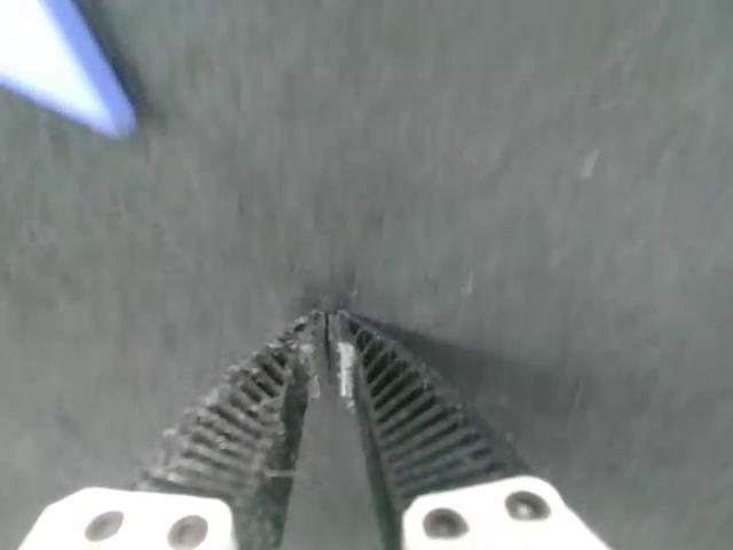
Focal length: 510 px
[request] Let me know the depth of point (338,188).
(A) 1.2 centimetres (B) 4.8 centimetres (C) 2.4 centimetres (D) 9.6 centimetres
[reply] (D)
[request] I want to know how far point (495,198) is from the camera.
(A) 15.5 centimetres (B) 5.4 centimetres (C) 26.2 centimetres (D) 9.1 centimetres
[reply] (D)
[request] Given point (497,159) and point (700,447), return the one closer to the camera.
(A) point (497,159) (B) point (700,447)
[reply] (A)
[request] What's the depth of point (441,268) in this frame?
(A) 20.8 centimetres (B) 10.1 centimetres
[reply] (B)
[request] How far off is point (608,221) from whoever took this picture?
(A) 9.0 centimetres (B) 4.8 centimetres (C) 16.9 centimetres
[reply] (A)
[request] what is distance of point (353,450) to the camera
(A) 24.4 centimetres (B) 3.9 centimetres (C) 7.2 centimetres (D) 13.3 centimetres
[reply] (D)
